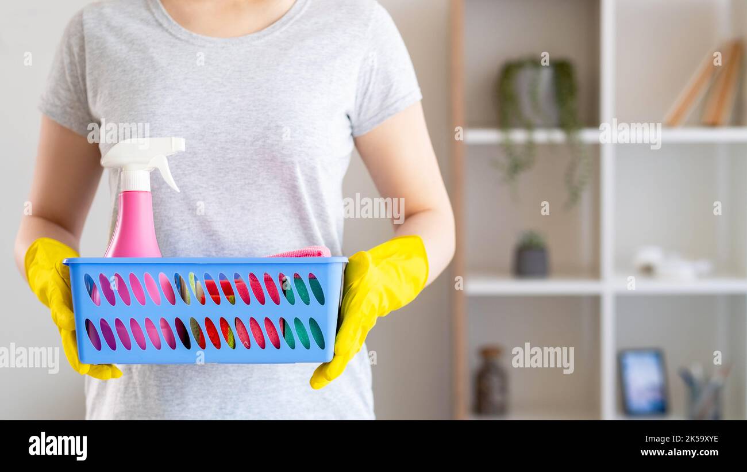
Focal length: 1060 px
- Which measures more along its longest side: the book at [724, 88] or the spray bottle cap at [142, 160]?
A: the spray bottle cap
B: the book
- B
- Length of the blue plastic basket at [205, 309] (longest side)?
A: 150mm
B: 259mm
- B
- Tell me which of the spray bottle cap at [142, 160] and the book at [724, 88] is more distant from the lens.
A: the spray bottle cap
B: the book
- B
